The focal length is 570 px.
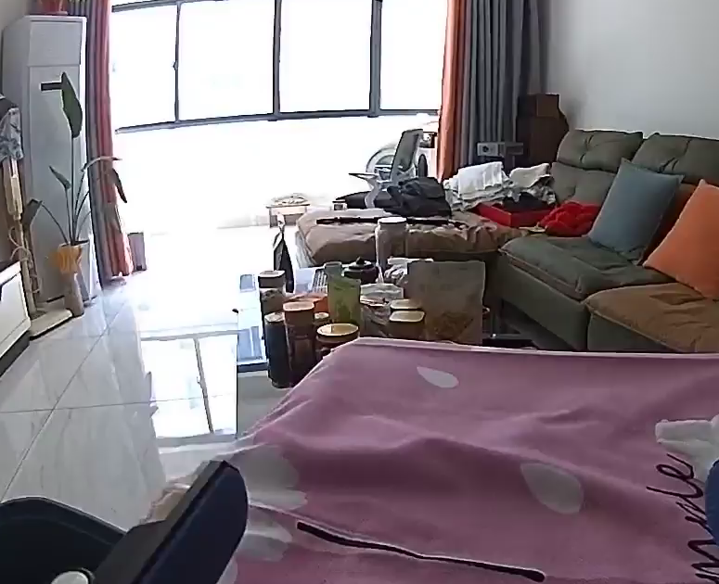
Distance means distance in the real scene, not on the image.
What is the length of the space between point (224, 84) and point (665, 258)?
157.16 inches

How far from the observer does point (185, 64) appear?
177.27 inches

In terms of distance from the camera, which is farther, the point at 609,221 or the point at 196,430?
the point at 609,221

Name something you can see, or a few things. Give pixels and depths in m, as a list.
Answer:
- pink flowered cloth (431,446): 0.303 m

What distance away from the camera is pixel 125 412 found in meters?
1.864

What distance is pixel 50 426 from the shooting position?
1.745 meters

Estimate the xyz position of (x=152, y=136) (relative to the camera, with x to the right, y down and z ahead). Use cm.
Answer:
(-181.7, -130.2, 455.4)

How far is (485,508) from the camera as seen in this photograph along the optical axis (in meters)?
0.268

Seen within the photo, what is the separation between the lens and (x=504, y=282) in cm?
230.7

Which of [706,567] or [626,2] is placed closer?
[706,567]

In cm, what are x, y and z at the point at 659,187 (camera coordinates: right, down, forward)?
(113.2, -41.1, 194.4)

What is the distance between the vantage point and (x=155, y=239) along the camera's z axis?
14.072 feet

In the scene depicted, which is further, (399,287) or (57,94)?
(57,94)

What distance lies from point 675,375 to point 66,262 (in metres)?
3.103

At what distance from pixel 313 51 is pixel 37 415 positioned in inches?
152.53

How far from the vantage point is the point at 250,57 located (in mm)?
4589

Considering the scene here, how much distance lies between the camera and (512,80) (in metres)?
3.462

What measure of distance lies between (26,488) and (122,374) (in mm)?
807
